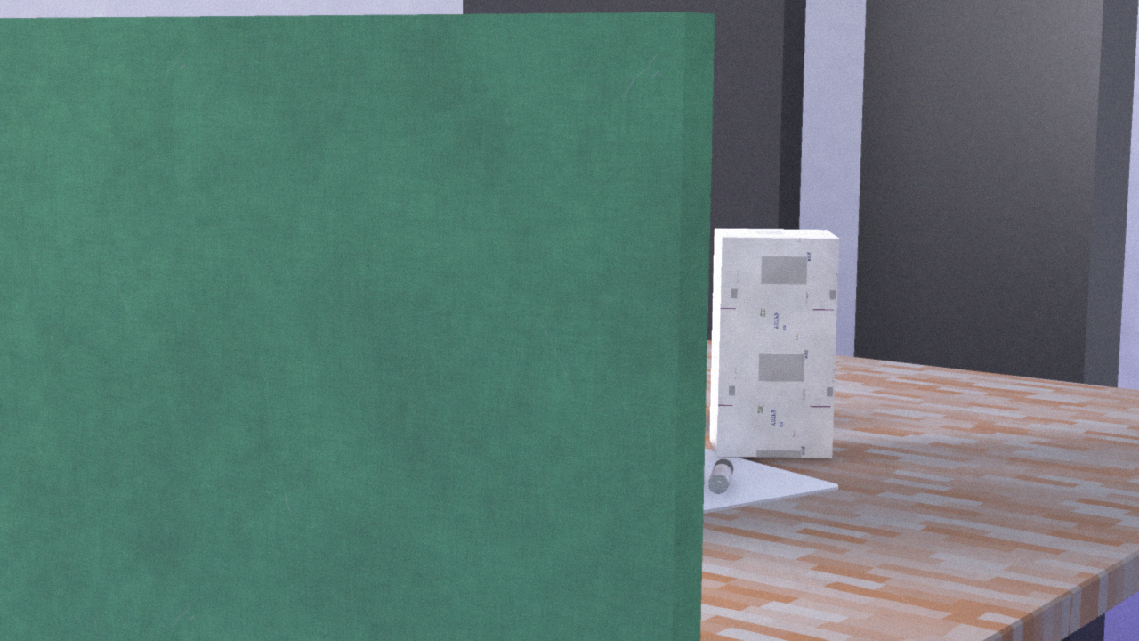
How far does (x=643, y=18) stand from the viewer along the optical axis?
0.667 m

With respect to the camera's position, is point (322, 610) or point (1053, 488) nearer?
point (322, 610)

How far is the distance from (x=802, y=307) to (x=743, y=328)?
0.047 meters

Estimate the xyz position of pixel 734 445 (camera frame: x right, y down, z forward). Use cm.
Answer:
(12.5, 9.5, 138.6)

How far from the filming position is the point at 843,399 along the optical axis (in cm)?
165.2

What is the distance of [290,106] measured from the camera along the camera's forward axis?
2.554 ft

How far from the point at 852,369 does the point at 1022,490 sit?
52.6 cm

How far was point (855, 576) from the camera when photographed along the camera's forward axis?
3.530ft

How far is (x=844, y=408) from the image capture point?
160.9cm

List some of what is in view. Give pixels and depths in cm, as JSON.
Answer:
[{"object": "box", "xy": [773, 343], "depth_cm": 137.6}]

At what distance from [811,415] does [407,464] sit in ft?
2.204

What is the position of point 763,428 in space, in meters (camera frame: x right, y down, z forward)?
(0.146, 0.082, 1.385)

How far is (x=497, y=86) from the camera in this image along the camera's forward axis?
711 mm

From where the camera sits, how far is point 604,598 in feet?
2.314

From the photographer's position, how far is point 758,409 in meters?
1.383

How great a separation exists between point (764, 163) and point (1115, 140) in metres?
0.547

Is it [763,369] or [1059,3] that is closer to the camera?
[763,369]
